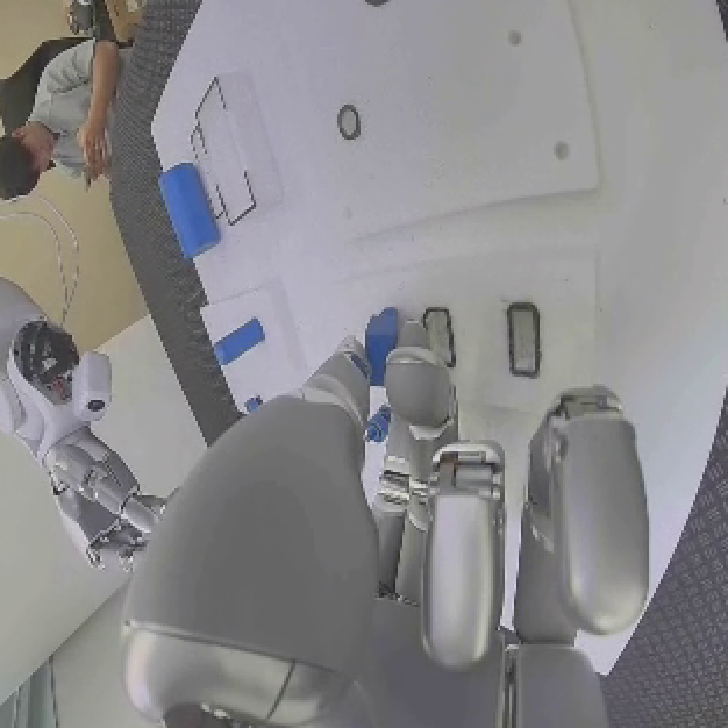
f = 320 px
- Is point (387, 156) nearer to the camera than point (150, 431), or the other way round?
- point (387, 156)
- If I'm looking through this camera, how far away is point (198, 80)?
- 182 mm
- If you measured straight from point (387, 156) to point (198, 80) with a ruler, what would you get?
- 175 mm
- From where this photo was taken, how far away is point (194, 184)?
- 213 mm
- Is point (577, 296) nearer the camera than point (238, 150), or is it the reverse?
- point (577, 296)
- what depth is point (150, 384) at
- 1236 mm
